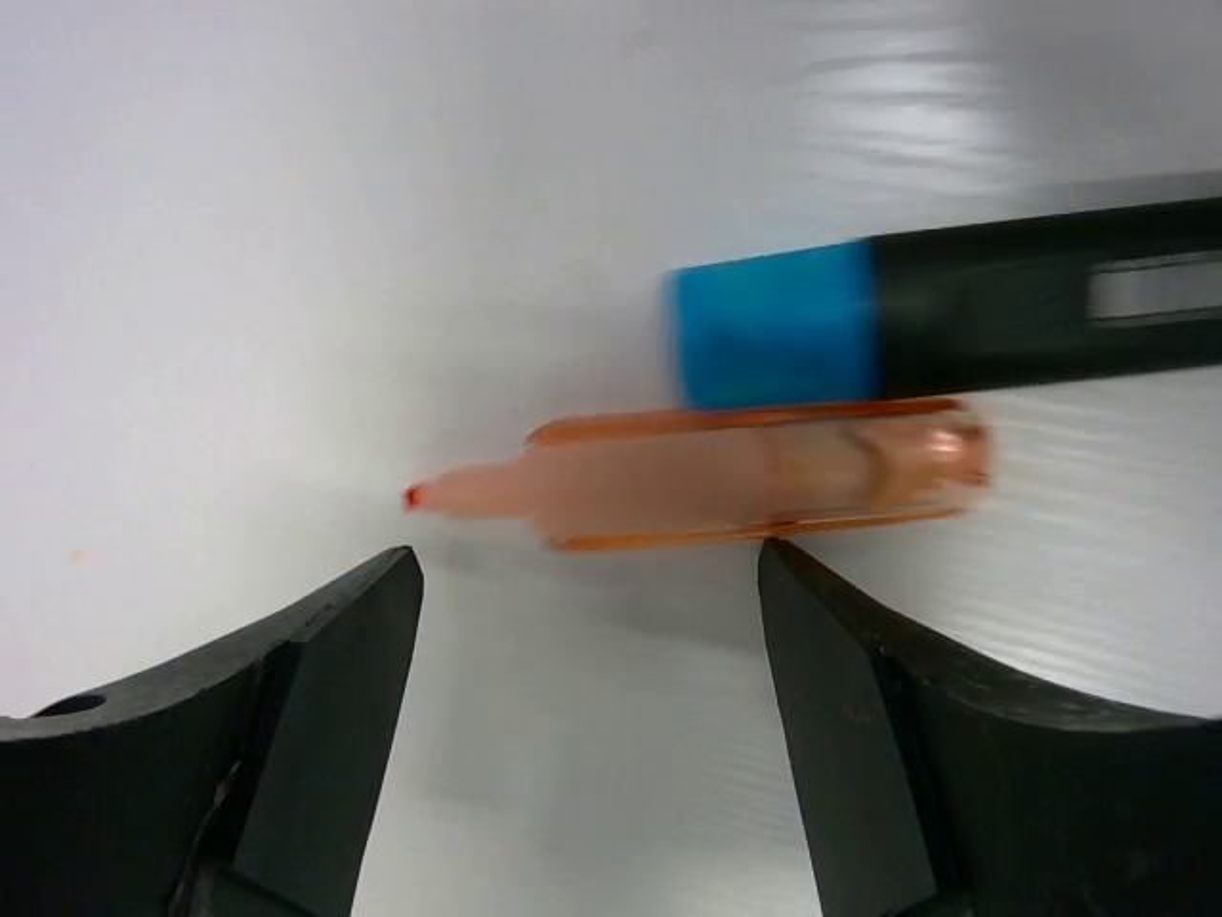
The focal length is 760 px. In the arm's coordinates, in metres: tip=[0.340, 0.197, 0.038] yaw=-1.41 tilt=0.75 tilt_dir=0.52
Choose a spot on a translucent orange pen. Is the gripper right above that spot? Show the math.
Translucent orange pen: pixel (613, 482)
Going straight down, the gripper lands at: (598, 552)
Error right in the picture ≈ 0.007 m
Error up in the picture ≈ 0.017 m
Picture right, in the arm's axes = (cos(yaw), sin(yaw)) = (cos(-1.41), sin(-1.41)) = (0.160, -0.987)
Picture up, in the arm's axes = (-sin(yaw), cos(yaw)) = (0.987, 0.160)
Move = error right · picture right + error up · picture up = 0.007 · (0.160, -0.987) + 0.017 · (0.987, 0.160) = (0.018, -0.004) m
New position = tip + move = (0.340, 0.197) + (0.018, -0.004) = (0.358, 0.193) m
Distance to move = √(0.018² + (-0.004)²) = 0.018 m
Lined up (within 0.02 m)? 0.018 < 0.02, so yes
